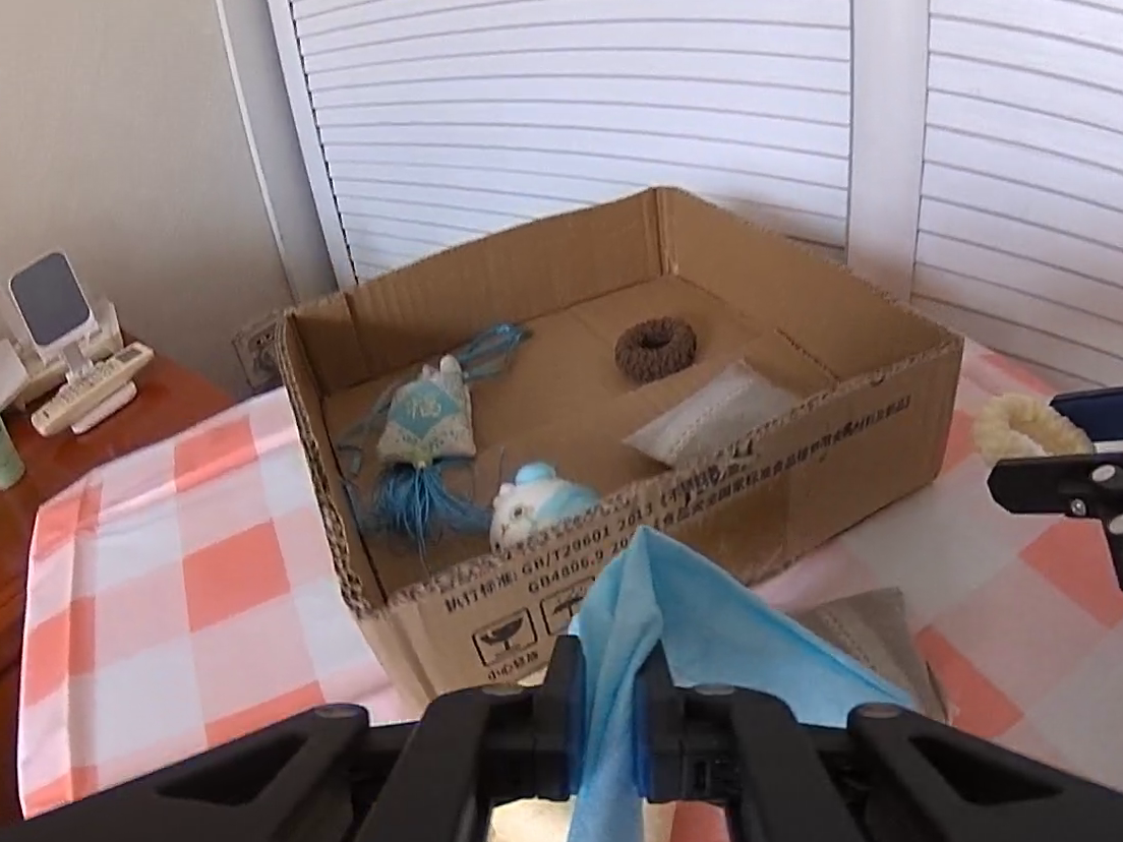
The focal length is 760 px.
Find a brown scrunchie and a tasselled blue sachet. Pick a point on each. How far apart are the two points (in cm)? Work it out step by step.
Brown scrunchie: at (655, 346), depth ≈ 41.1 cm
Tasselled blue sachet: at (421, 426), depth ≈ 35.2 cm
Difference across the image ≈ 12.4 cm
Depth difference = 41.1 − 35.2 = 5.9 cm
Straight-line distance = √(difference across the image² + depth difference²) = √(12.4² + 5.9²) = 13.7 cm
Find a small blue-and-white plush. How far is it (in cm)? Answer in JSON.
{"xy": [534, 503], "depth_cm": 27.1}
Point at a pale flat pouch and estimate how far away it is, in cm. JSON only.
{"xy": [710, 412], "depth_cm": 33.6}
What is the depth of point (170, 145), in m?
0.78
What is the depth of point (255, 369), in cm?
101.5
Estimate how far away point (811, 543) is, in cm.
30.4
